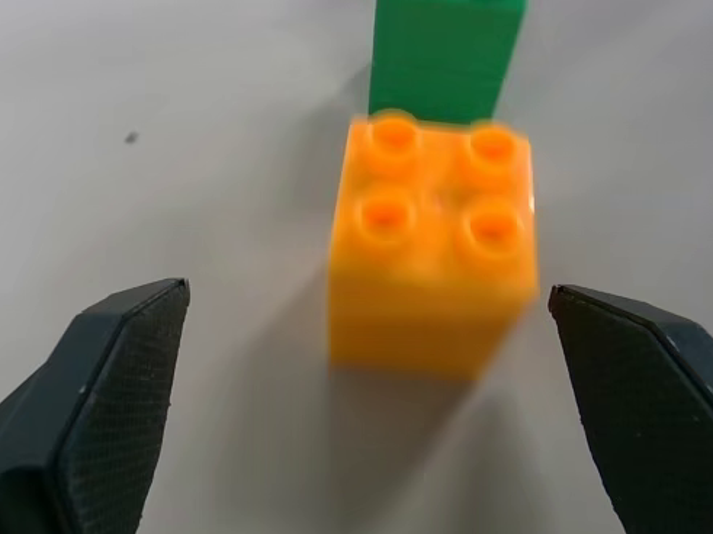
If I'm looking through this camera, how far away is point (583,347)? No need to be exact.
9 cm

Measure how far point (233,231) and point (491,222) are from each other. No need to be exact.
7 cm

At what distance from the camera does point (491,222) appear? No need to be exact.
9 cm

Could you estimate how far point (355,280) is from the camera? No need to be exact.
9 cm

Please report the distance between the lens and point (339,343). No need to be exact.
11 cm

